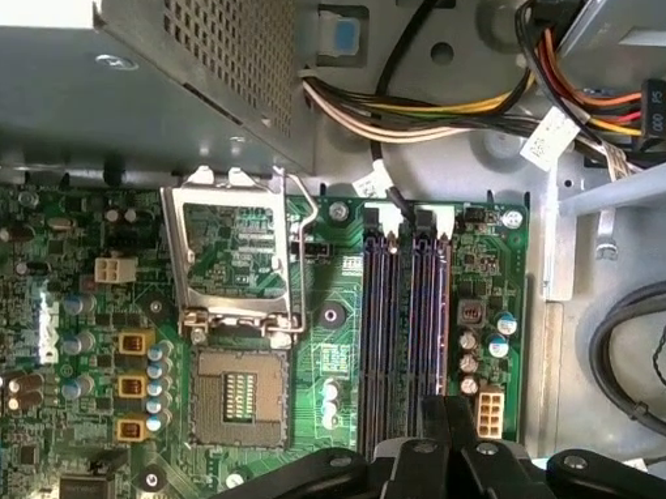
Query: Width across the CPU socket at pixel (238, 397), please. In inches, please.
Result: 1.6 inches
